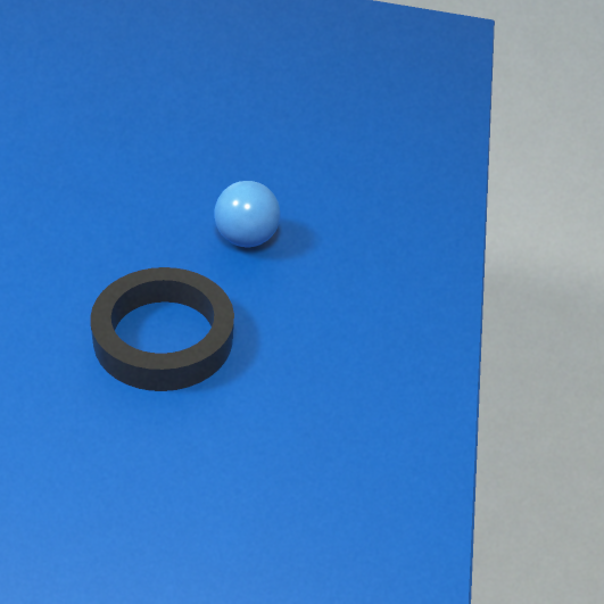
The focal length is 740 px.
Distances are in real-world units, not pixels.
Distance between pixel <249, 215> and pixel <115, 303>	13.4 cm
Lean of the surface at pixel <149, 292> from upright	0 deg
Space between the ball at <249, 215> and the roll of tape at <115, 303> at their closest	5.5 cm
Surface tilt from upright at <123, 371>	0 deg
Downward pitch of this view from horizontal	44 deg
